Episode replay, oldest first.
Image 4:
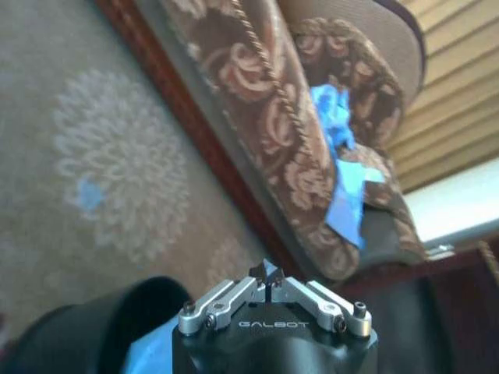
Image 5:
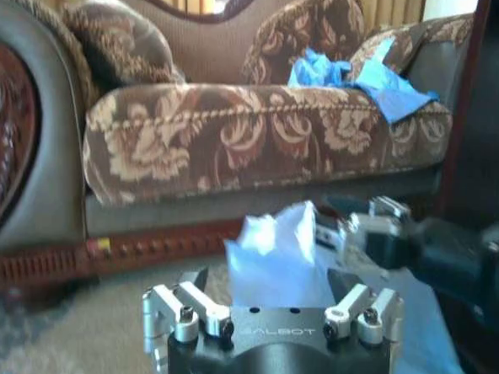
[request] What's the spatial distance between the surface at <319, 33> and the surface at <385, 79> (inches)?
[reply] 17.7 inches
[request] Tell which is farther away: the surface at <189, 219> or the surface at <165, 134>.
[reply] the surface at <189, 219>
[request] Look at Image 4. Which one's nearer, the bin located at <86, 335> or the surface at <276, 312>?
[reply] the surface at <276, 312>
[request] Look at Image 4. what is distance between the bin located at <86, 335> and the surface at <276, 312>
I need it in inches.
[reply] 12.9 inches
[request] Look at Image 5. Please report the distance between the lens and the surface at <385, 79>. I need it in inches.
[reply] 47.2 inches
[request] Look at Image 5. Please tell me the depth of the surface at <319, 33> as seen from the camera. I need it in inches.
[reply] 58.4 inches
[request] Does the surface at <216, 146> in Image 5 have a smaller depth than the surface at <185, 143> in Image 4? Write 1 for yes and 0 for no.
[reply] 1
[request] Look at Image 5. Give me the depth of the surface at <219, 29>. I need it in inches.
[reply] 62.0 inches
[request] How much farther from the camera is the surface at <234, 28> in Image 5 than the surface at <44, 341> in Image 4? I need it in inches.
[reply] 47.5 inches
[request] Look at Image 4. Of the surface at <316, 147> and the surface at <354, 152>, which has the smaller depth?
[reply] the surface at <316, 147>
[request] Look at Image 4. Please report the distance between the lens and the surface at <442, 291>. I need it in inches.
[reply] 23.9 inches
